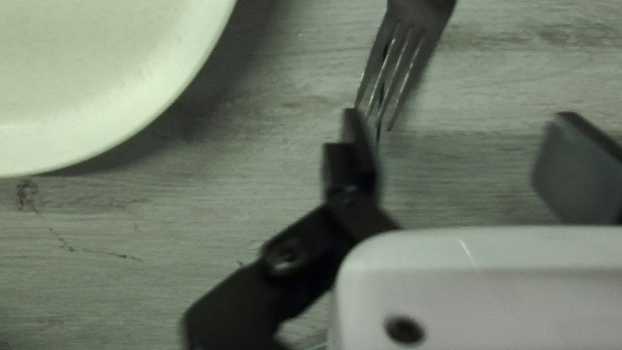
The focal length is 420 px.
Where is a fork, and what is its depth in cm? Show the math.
Position in the image: (425, 4)
Opposite edges: (385, 15), (438, 40)
Size in pixels = sqrt((438 - 385)^2 + (40 - 15)^2) = 59 px
Actual size ≈ 2.5 cm
Depth = focal length * actual size / size in pixels = 420 * 2.5 / 59 = 17.8 cm
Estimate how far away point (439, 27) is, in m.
0.171
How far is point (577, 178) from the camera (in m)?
0.133
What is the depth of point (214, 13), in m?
0.150
